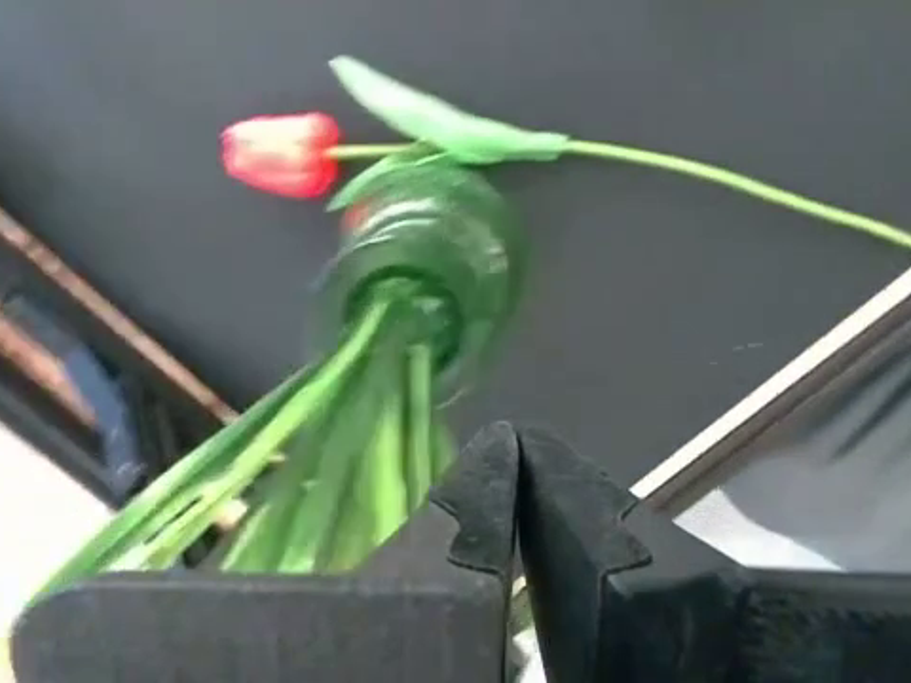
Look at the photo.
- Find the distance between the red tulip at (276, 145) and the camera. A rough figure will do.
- Roughly 24 centimeters.
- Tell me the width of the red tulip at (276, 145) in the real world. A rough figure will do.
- Roughly 4 centimeters.
